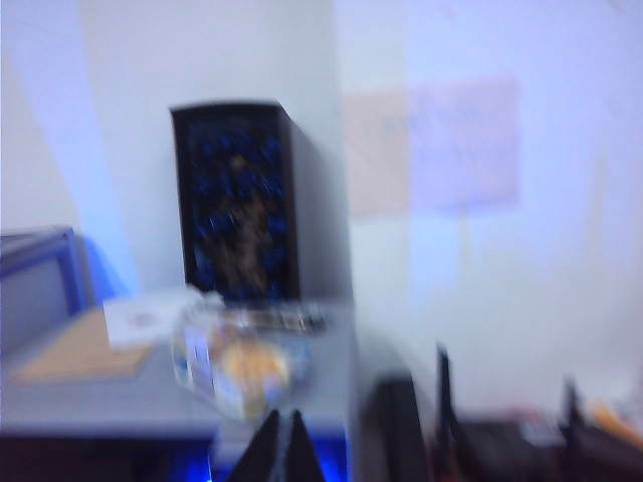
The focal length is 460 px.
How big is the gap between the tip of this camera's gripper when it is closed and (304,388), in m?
0.41

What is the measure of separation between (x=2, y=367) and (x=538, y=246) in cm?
82.3

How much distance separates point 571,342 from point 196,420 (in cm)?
69.8

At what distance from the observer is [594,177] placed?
778mm

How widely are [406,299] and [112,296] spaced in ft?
2.23

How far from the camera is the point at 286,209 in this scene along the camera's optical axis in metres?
0.90

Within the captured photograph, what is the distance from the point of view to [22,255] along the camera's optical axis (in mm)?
834

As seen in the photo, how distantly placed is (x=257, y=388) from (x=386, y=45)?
0.58 m

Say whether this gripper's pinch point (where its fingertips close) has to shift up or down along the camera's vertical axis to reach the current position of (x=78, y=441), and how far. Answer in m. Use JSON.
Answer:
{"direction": "down", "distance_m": 0.165}

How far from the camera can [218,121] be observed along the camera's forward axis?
89.9cm

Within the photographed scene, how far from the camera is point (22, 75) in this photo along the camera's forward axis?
37.70 inches

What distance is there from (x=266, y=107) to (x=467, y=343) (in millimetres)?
583

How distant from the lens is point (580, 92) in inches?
29.61

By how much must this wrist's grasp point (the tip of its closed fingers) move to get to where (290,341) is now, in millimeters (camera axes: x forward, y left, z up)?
(501, 39, -97)

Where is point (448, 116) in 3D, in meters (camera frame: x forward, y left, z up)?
(0.766, -0.203, 0.205)

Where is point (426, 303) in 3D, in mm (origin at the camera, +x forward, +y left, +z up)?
(836, -182, -118)

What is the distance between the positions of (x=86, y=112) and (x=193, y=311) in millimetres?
551

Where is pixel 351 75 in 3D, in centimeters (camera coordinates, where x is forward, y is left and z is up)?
(76.0, -4.0, 27.2)

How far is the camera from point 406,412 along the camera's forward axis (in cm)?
75.2

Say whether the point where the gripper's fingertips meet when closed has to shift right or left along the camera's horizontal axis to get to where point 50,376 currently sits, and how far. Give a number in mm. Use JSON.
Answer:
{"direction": "left", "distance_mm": 316}

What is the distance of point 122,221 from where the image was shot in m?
1.02

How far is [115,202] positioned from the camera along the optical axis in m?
1.01
